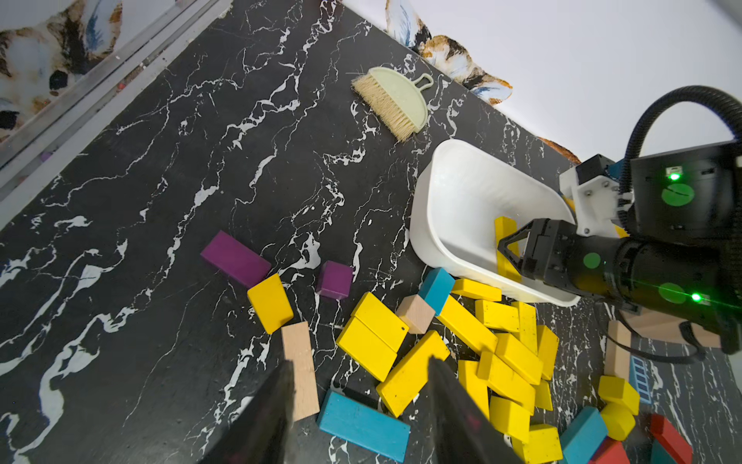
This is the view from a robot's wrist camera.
**How should I move — left/right, up/down — so the gripper aims at the teal block at pixel x=346, y=419 (centimetres)? Count right and down as positive.**
-1.5, 16.9

**Measured only along the gripper's pointing direction, how far away from the fingertips is the teal block at pixel x=346, y=419 (centimetres)?**
7.6

**Looking at the image, is the yellow wooden block at pixel x=454, y=316 situated on the gripper's left or right?**
right

**Along the gripper's forward direction, how far do the fingertips have left to the yellow wooden block at pixel x=454, y=316 (centimetres)?**
17.3

